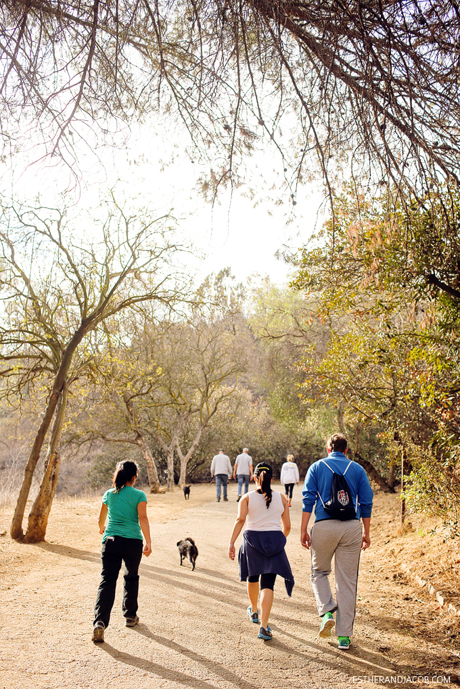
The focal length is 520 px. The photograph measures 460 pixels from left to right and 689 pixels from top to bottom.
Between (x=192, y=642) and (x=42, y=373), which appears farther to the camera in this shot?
(x=42, y=373)

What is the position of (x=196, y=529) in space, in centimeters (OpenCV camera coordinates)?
(-84, 466, 1309)

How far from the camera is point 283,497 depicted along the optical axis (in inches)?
222

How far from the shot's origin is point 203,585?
7.48 metres

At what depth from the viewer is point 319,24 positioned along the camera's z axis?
473 cm

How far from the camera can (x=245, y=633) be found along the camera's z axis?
531cm

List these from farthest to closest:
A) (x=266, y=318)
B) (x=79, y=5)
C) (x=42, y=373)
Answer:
(x=266, y=318), (x=42, y=373), (x=79, y=5)

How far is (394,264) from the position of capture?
292 inches

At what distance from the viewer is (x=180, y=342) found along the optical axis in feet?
76.7

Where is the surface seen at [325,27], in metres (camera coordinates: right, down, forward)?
(0.85, -2.83, 4.62)

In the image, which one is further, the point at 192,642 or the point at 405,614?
the point at 405,614

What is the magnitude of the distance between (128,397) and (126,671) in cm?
1789

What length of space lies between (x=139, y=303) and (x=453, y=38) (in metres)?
9.88

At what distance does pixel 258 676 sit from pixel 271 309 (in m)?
25.9

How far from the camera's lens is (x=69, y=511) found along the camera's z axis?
53.0ft

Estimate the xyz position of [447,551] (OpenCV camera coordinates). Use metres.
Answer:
(3.31, 3.16, 7.92)

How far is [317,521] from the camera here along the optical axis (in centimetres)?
527

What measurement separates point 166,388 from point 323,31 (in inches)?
788

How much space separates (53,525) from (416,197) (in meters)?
11.7

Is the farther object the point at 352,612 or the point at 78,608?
the point at 78,608

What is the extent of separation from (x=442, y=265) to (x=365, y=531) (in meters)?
3.89

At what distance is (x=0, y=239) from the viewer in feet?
37.2

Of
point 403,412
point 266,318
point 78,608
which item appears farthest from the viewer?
point 266,318
